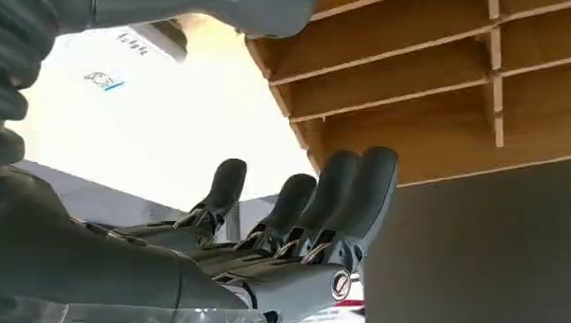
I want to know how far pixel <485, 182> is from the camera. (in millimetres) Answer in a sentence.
I'd say 339 mm.
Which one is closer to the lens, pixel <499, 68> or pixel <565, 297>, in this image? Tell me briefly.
Pixel <499, 68>.
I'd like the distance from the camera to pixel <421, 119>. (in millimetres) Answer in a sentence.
Its depth is about 260 mm.
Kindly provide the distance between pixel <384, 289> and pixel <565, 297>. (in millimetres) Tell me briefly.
Looks like 124 mm.
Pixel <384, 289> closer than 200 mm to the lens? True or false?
False
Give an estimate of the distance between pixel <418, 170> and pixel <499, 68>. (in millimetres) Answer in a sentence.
I get 76 mm.
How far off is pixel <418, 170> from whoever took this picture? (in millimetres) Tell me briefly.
247 mm or so.
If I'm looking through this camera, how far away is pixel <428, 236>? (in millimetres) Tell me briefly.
Looks like 328 mm.
